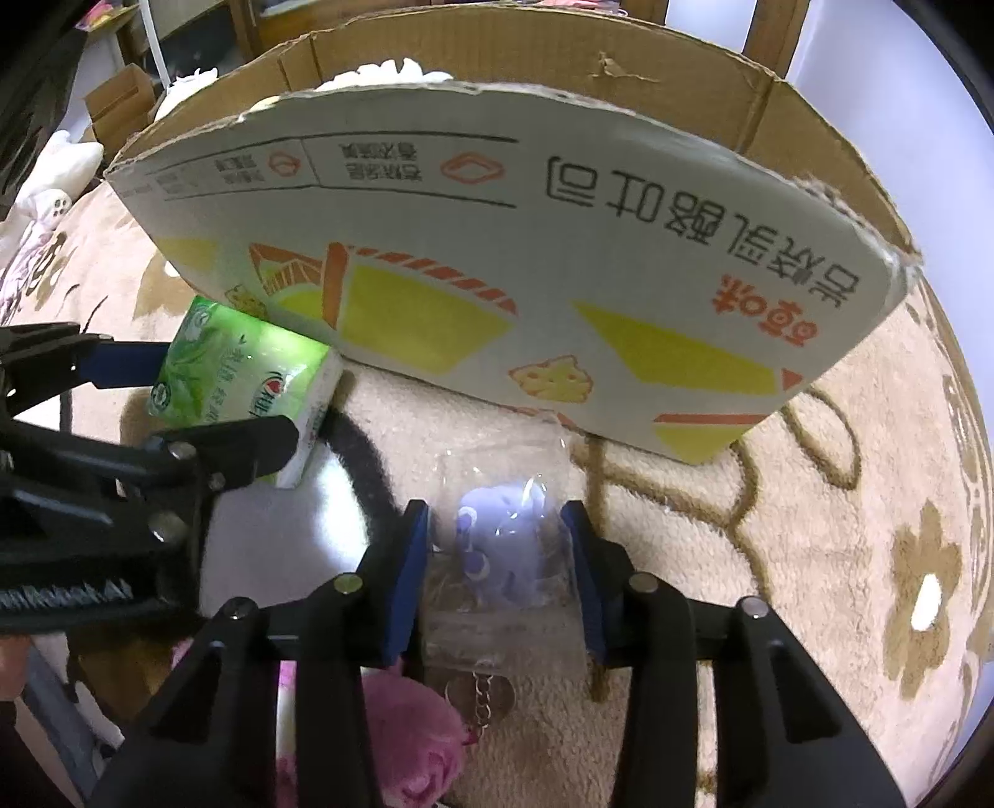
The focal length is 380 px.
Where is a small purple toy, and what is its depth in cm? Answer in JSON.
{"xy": [498, 520], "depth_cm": 11.2}
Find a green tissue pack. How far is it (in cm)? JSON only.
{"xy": [229, 366], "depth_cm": 11.2}
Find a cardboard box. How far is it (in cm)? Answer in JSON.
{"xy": [529, 248], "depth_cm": 6.5}
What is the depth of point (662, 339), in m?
0.07
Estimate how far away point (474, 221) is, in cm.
6.3
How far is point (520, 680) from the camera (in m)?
0.10
